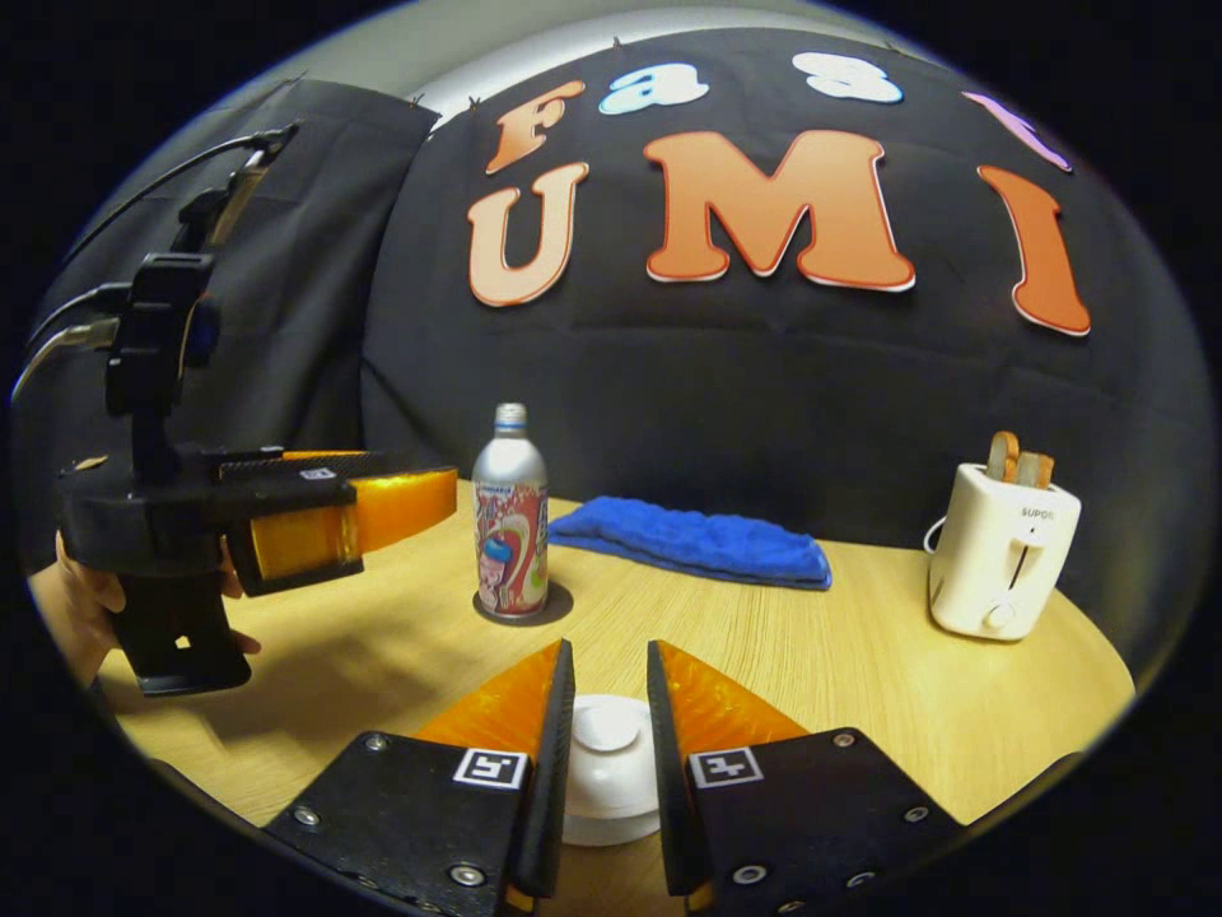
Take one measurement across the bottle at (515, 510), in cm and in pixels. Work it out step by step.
Real span ≈ 5.8 cm
Edge pixels: (475, 510), (546, 510)
Span in pixels = 546 - 475 = 71 px
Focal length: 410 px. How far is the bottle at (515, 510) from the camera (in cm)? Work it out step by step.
Depth = focal length × real span / span in pixels = 410 × 5.8 / 71 = 33.5 cm
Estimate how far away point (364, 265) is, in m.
0.861
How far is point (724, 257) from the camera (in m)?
0.487
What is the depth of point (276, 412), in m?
0.714
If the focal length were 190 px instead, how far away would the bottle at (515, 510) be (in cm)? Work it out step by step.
Depth = focal length × real span / span in pixels = 190 × 5.8 / 71 = 15.5 cm
